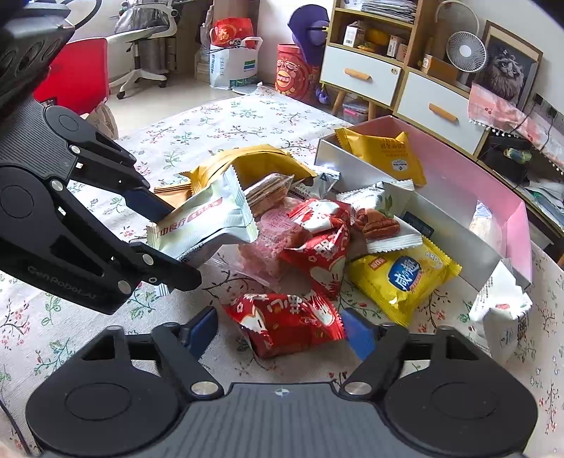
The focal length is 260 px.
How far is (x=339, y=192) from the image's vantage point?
0.851 feet

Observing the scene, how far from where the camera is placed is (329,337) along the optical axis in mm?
148

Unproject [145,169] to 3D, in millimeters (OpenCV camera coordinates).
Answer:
(-165, -94, 271)

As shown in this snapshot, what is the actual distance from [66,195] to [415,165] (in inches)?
12.87

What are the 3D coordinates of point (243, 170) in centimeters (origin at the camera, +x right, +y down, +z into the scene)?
(-3.5, -6.7, 21.7)

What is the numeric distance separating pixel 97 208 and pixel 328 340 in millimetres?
252

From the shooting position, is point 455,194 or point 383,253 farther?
point 455,194

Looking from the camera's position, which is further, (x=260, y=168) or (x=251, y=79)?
(x=251, y=79)

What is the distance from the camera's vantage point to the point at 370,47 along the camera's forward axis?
86.3cm

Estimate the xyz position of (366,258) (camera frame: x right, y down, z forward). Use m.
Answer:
(0.060, 0.007, 0.184)

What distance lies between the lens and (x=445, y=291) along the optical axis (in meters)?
0.196

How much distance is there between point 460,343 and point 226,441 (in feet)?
0.259

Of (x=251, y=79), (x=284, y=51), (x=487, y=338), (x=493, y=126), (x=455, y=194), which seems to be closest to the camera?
(x=487, y=338)

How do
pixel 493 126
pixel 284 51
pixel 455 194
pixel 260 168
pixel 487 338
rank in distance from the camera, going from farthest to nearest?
pixel 284 51, pixel 493 126, pixel 455 194, pixel 260 168, pixel 487 338

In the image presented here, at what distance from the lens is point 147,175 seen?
26.4cm

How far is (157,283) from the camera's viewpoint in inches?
5.19

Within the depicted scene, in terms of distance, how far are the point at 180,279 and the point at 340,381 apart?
11.3cm

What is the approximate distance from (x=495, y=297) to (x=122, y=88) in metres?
2.163

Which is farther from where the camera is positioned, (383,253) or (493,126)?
(493,126)

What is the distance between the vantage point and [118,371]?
0.179ft

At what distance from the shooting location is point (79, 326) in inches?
5.53

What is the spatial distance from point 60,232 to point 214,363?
11.3 cm

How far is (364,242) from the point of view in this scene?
0.189 meters
